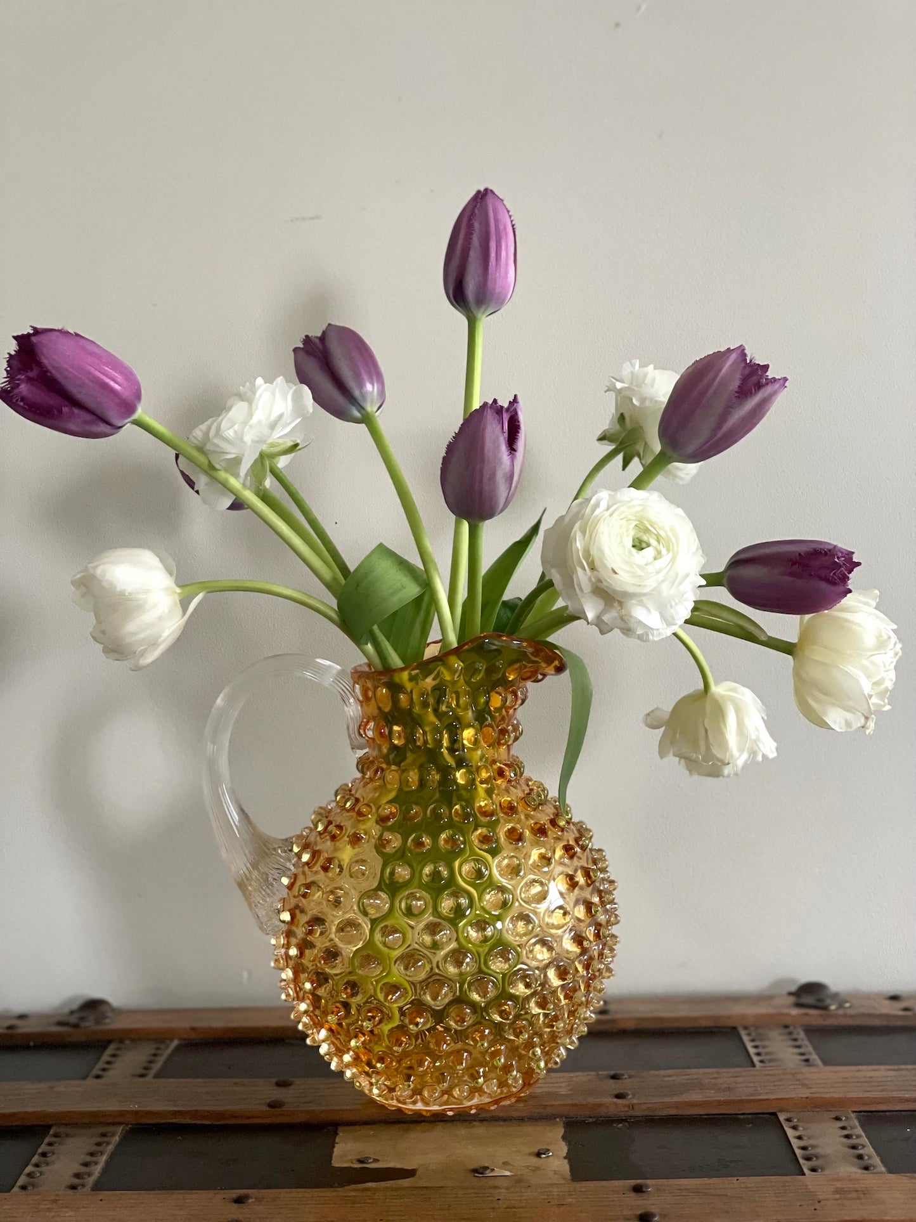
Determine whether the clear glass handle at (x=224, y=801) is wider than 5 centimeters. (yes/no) Yes.
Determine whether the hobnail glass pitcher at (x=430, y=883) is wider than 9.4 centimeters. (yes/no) Yes.
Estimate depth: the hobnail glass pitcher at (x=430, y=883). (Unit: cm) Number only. 67.9
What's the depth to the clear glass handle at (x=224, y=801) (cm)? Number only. 75.3
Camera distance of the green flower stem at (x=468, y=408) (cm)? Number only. 73.7
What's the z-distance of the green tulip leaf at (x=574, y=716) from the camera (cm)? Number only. 70.5
